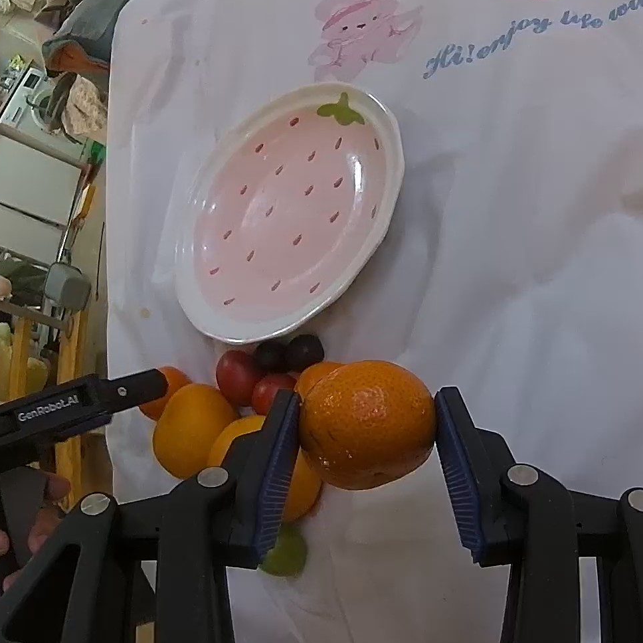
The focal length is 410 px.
Suppose a robot drags the white cloth seen at 584,214 a little to the left. Relative to the image, is that toward the centre or away from the centre? Answer: toward the centre
If the dark round fruit seen at 304,350 is ranked as more distant from the camera than the large orange seen at 367,422, is that ranking correct or wrong? Answer: correct
After a pan to centre the white cloth seen at 584,214 that goes twice as far as needed, on which side of centre does the white cloth seen at 584,214 end up, left or right? Answer: left
